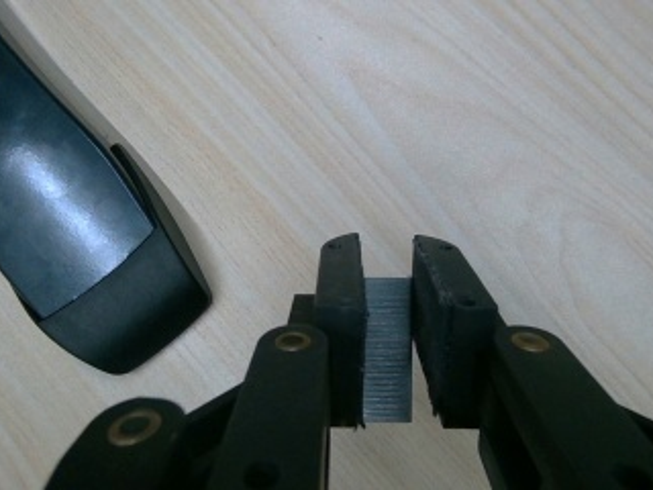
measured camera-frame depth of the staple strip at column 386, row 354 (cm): 9.0
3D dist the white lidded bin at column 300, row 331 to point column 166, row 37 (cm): Can't see any white lidded bin
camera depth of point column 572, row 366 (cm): 6.3
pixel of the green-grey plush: Not in this picture
